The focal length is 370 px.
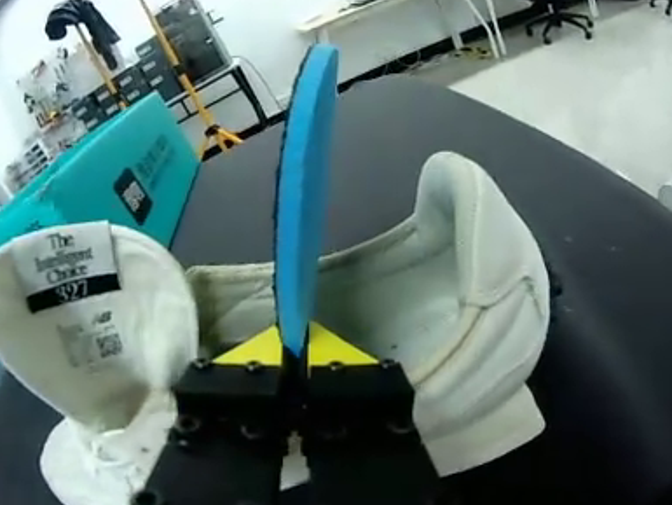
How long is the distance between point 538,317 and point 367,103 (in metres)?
0.471

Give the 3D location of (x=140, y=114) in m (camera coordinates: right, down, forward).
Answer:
(-0.279, -0.191, 0.444)

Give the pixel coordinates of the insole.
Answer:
[306, 180]

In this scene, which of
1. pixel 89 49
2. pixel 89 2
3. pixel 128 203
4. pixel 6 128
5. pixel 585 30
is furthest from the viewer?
pixel 6 128

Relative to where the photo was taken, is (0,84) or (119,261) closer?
(119,261)

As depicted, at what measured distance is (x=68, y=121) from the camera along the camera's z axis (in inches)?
99.17

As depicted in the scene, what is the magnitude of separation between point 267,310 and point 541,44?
10.683 feet

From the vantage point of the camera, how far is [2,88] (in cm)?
218.8

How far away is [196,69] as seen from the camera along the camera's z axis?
2.249 metres

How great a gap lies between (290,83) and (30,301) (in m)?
3.137

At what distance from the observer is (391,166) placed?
0.352m

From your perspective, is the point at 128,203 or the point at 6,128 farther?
the point at 6,128

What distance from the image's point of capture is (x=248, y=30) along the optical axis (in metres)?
2.494

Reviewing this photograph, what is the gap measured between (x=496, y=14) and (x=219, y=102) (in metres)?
2.763

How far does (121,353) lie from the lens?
0.407ft

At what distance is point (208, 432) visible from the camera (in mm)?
74

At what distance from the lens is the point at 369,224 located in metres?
0.300

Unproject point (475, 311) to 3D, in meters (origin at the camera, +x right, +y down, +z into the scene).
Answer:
(0.044, 0.020, 0.109)
